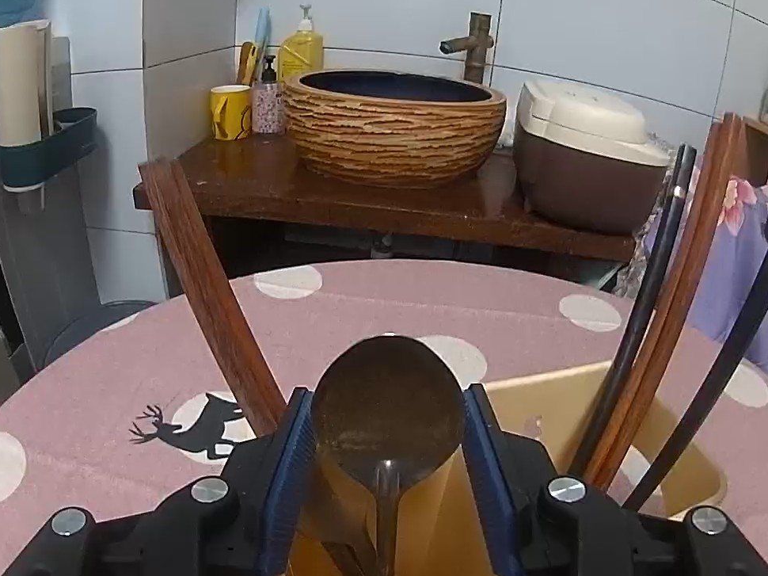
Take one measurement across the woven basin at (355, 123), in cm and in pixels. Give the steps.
True span ≈ 32.7 cm
Edge pixels: (288, 120), (497, 138)
Span in the image = √((497 − 288)² + (138 − 120)²) = 210 px
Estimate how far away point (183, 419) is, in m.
0.313
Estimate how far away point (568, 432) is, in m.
0.176
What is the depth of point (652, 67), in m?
0.940
